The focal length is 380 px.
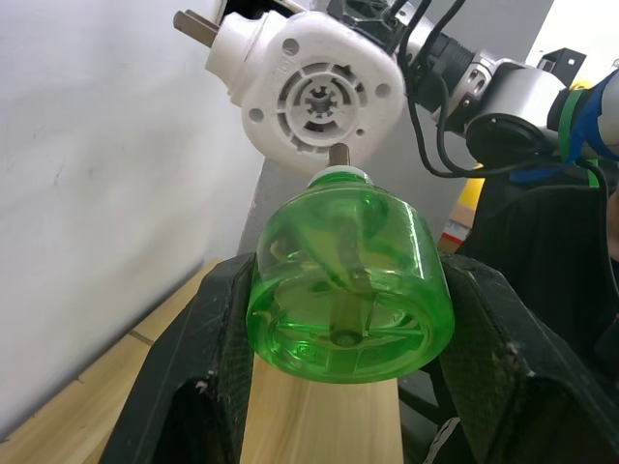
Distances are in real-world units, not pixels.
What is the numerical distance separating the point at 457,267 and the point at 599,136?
215 millimetres

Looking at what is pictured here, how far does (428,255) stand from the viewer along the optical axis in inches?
3.03

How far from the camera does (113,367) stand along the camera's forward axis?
0.350 meters

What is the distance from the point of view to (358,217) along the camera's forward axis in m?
0.079

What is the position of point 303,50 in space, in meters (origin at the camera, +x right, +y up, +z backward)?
(-0.002, 0.063, -0.132)

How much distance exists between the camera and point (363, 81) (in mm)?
139

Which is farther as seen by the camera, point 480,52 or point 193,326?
point 480,52

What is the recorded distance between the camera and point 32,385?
0.292 metres

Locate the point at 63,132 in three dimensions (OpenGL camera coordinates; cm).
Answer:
(-15.5, 6.2, -23.7)

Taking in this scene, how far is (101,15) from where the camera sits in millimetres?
235

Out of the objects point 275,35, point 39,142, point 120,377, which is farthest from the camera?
point 120,377

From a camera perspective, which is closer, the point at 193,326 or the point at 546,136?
the point at 193,326

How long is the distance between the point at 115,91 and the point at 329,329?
268 millimetres

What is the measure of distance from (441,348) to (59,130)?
0.840ft

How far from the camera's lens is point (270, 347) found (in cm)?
7.9

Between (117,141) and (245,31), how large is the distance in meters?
0.195

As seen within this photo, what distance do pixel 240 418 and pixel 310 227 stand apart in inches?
1.51

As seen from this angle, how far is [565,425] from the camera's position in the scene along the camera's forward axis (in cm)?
5.6

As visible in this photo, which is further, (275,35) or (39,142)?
(39,142)

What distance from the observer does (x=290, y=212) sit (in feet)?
0.279

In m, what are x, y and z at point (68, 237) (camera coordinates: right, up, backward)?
(-0.175, -0.005, -0.274)

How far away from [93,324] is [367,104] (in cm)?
32.2

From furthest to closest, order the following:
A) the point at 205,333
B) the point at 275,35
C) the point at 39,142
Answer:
the point at 39,142, the point at 275,35, the point at 205,333
